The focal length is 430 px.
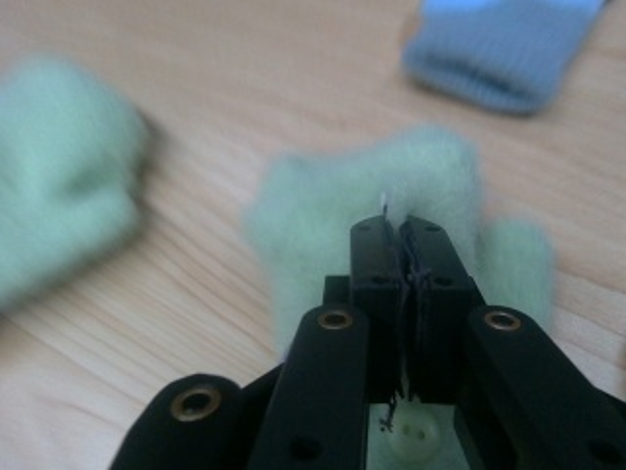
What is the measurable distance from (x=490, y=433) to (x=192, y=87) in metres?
0.175

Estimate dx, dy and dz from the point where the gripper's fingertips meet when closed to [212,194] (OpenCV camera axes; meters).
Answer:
(-0.055, -0.021, 0.045)

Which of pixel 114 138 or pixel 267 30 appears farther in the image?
pixel 267 30

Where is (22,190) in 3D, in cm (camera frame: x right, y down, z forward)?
(-9.0, -1.4, 14.1)

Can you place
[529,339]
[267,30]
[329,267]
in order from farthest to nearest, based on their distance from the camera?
[267,30] > [329,267] > [529,339]

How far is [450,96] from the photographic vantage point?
16.6 centimetres

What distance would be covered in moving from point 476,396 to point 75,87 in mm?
157

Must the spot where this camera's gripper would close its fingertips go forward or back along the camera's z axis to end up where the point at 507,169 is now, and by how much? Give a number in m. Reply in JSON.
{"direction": "forward", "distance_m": 0.034}

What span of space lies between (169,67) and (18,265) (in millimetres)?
109

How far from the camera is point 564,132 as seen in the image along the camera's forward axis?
150 mm

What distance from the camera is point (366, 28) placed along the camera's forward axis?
19.4 centimetres

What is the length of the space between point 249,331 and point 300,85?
0.106m

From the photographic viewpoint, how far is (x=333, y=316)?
65 mm

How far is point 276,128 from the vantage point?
0.169 metres

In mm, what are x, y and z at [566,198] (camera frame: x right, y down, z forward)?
(86, -12, 136)

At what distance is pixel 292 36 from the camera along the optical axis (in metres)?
0.197

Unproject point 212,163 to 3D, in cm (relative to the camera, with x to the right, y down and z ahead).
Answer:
(-3.7, -2.7, 16.4)

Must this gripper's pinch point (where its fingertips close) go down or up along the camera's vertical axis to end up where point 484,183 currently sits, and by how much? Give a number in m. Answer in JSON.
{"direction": "up", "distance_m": 0.025}

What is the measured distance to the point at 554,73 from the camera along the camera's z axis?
14.4 centimetres

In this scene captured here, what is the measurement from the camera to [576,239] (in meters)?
0.128

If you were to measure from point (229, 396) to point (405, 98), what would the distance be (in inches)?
5.72

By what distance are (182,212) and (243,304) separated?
43 millimetres

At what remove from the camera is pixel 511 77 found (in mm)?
144

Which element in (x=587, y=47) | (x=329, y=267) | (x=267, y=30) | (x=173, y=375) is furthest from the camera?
(x=267, y=30)

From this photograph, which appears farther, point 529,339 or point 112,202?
point 112,202

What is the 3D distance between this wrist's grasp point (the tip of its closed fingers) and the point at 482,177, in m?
0.059
